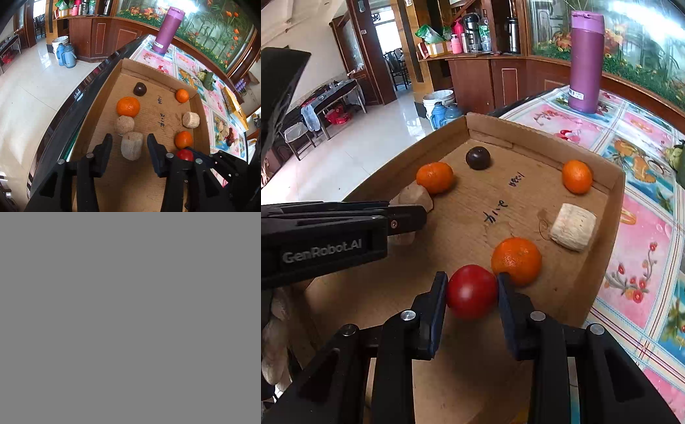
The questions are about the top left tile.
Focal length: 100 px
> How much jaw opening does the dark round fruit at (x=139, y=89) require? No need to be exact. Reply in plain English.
Best guess: 1 inch.
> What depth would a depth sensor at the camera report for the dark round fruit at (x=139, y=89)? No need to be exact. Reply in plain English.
Approximately 7 inches.
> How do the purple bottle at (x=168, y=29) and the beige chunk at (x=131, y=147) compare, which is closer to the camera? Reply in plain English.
The beige chunk is nearer.
